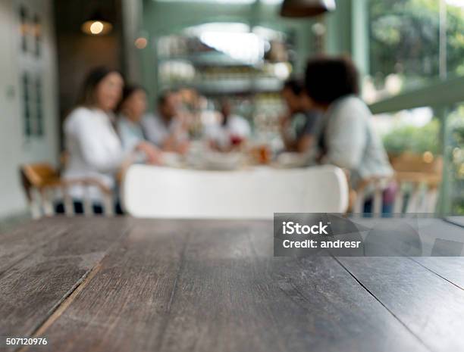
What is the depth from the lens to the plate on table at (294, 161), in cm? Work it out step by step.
Opposite edges: (275, 159), (308, 160)
Actual size across the view: about 22.9 cm
Apparent size = sqrt((308 - 275)^2 + (160 - 159)^2) = 33 px
Focal length: about 520 px
Distance from the camera = focal length * actual size / apparent size = 520 * 22.9 / 33 = 360.8 cm
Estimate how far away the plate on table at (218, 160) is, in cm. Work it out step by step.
Opposite edges: (186, 161), (244, 161)
Actual size across the view: about 31.5 cm
Apparent size = 244 - 186 = 58 px
Distance from the camera = focal length * actual size / apparent size = 520 * 31.5 / 58 = 282.4 cm
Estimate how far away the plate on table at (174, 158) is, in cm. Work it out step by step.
Opposite edges: (161, 159), (183, 161)
Actual size across the view: about 15.7 cm
Apparent size = sqrt((183 - 161)^2 + (161 - 159)^2) = 22 px
Distance from the camera = focal length * actual size / apparent size = 520 * 15.7 / 22 = 371.1 cm
